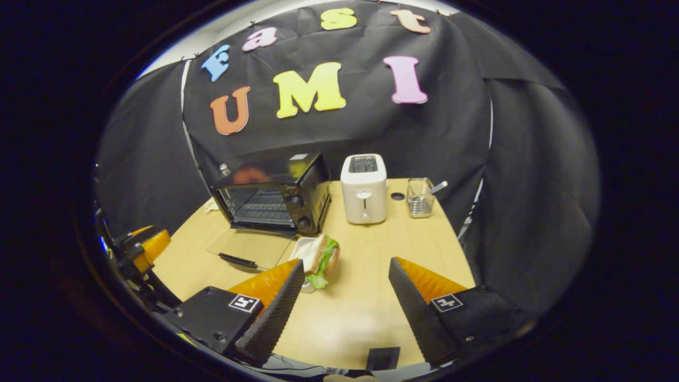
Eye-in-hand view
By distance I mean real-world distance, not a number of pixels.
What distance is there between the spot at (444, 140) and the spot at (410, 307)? About 844 mm.
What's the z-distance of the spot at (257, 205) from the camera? About 578 mm.
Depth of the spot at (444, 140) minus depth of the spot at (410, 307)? About 594 mm.
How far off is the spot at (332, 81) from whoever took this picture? About 618 mm.
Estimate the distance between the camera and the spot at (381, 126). About 704 mm.
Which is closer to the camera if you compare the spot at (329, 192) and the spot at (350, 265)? The spot at (350, 265).
